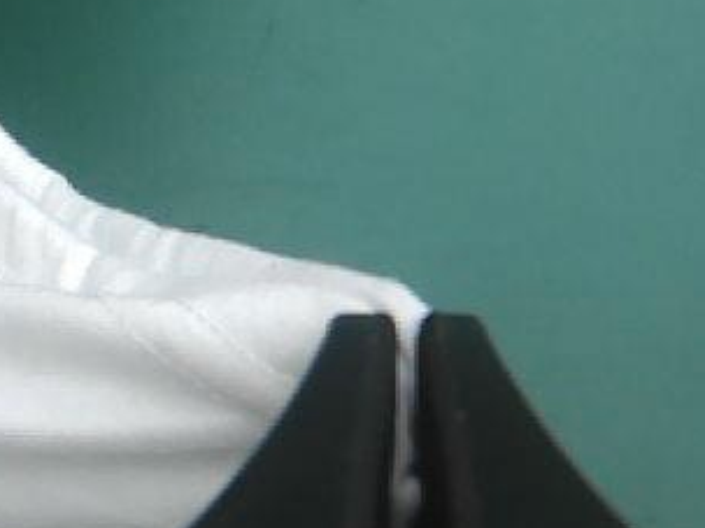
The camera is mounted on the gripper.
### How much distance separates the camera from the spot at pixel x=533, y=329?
392 millimetres

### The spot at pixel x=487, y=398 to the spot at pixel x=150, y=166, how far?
323 millimetres

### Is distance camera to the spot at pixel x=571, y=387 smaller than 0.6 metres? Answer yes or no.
yes

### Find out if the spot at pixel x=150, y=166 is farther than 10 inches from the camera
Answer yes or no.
yes

